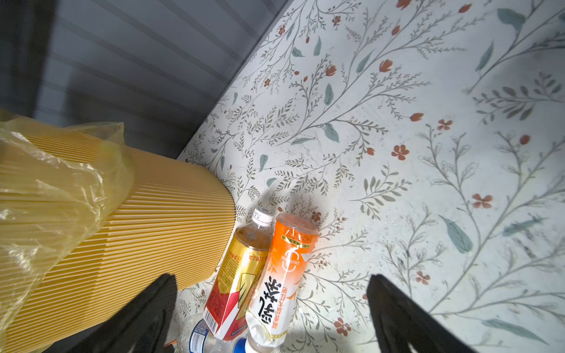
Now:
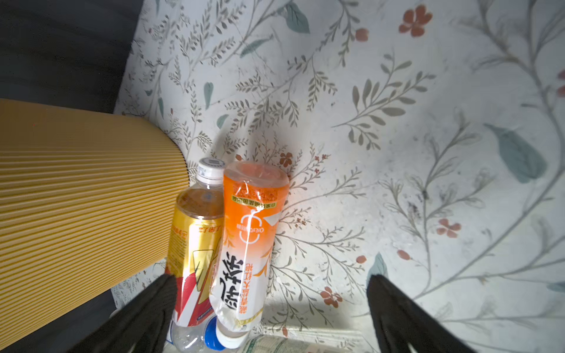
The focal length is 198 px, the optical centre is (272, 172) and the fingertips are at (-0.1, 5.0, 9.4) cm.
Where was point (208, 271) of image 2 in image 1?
[248, 292]
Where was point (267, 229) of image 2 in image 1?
[301, 263]
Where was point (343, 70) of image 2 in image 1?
[358, 168]
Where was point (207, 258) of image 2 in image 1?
[250, 281]
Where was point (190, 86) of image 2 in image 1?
[249, 154]
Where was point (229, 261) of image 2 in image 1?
[271, 283]
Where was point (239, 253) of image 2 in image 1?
[279, 277]
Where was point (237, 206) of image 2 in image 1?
[283, 243]
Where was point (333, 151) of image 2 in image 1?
[350, 216]
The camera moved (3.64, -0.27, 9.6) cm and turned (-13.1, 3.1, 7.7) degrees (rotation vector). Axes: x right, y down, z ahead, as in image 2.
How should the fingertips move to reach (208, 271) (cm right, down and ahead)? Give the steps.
In image 1: (248, 292)
Lens distortion: small
Without the rotation = (248, 292) rotated by (13.1, -3.1, -7.7) degrees = (252, 240)
Shift in x = 252 − 208 = 44 px
Pixels from centre = 252 − 272 = -20 px
Depth = (focal length × move right − pixels from centre × move ahead) / shift = (198 × 3.64 − (-20) × 9.6) / 44 = (720.72 − (-192)) / 44 = 912.72 / 44 = 20.7 cm
Right of the camera ≈ -6.7 cm
Down from the camera ≈ 9.8 cm
From the fingertips = (right, down, depth) − fingertips = (-6.7, 9.8, 20.7) − (-0.1, 5.0, 9.4) = (-6.6, 4.8, 11.3) cm
Between the fingers? no
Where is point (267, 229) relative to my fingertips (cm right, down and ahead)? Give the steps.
In image 1: (301, 263)
Lens distortion: small
Without the rotation = (301, 263) rotated by (13.1, -3.1, -7.7) degrees = (297, 209)
Shift in x = 297 − 267 = 30 px
Pixels from centre = 297 − 272 = 25 px
Depth = (focal length × move right − pixels from centre × move ahead) / shift = (198 × 3.64 − 25 × 9.6) / 30 = (720.72 − 240) / 30 = 480.72 / 30 = 16.0 cm
Right of the camera ≈ -0.4 cm
Down from the camera ≈ 4.3 cm
From the fingertips = (right, down, depth) − fingertips = (-0.4, 4.3, 16.0) − (-0.1, 5.0, 9.4) = (-0.3, -0.7, 6.6) cm
Between the fingers? no
